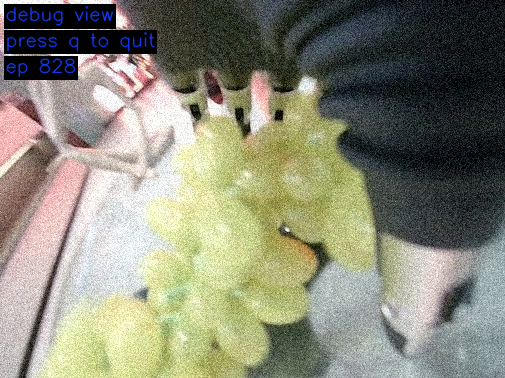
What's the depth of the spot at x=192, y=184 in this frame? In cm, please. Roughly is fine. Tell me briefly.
About 11cm.
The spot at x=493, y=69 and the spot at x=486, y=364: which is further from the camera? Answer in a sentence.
I think the spot at x=486, y=364.
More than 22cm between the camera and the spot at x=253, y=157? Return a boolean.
False
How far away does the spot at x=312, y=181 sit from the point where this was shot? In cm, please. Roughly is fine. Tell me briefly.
10cm from the camera.
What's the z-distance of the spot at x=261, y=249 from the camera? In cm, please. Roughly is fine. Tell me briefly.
Estimated at 10cm.
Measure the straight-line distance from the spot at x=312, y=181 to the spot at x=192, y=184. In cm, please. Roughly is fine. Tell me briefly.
About 5cm, straight-line.
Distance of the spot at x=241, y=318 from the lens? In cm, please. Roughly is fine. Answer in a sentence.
Its depth is about 11cm.
